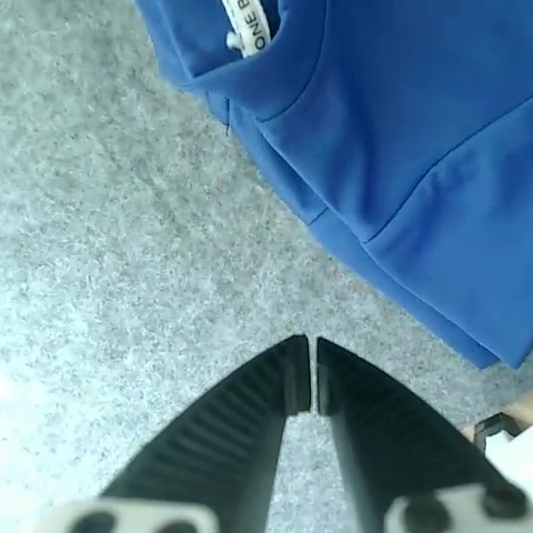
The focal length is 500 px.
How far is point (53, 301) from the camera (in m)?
0.22
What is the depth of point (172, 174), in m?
0.20
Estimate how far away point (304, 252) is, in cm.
21.0
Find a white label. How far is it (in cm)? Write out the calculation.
Location: (244, 21)
Opposite edges: (233, 29), (268, 25)
Span in pixels = √((268 - 233)² + (29 - 25)²) = 35 px
Actual span ≈ 1.0 cm
Depth = focal length × actual span / span in pixels = 500 × 1.0 / 35 = 14.3 cm
